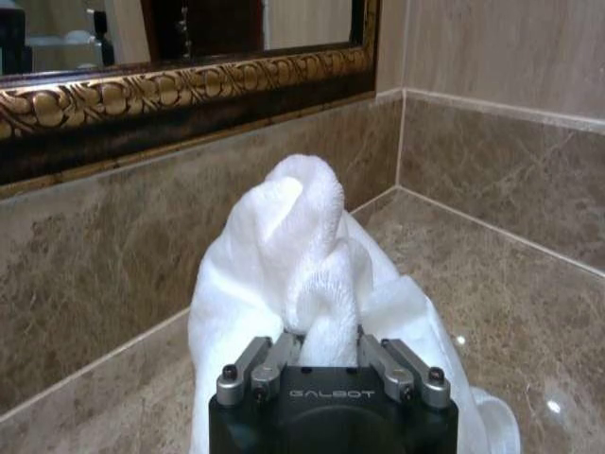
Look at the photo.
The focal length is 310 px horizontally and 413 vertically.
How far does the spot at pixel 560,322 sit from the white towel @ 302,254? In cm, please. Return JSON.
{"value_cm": 28.4}
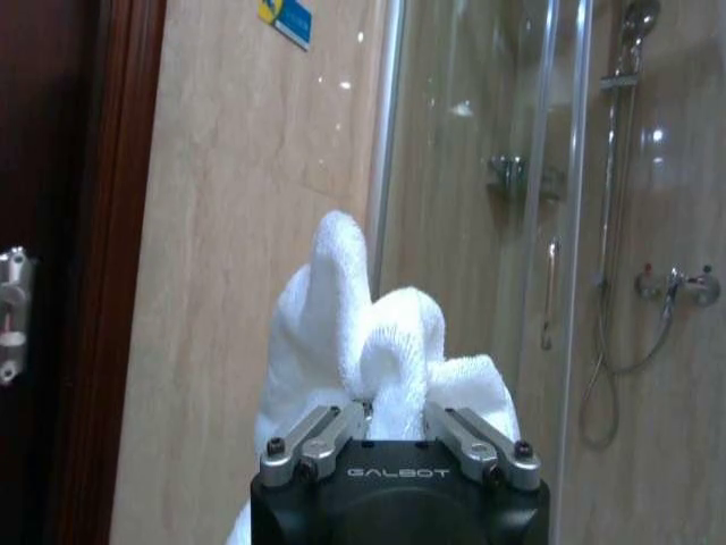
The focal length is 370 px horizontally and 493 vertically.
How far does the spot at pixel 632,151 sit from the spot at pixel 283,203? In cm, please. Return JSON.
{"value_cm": 122.0}
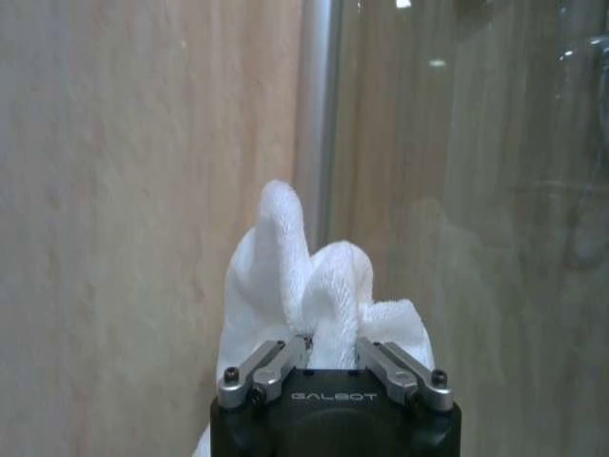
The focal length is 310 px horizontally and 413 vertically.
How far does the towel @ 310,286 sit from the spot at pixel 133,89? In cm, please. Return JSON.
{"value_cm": 19.0}
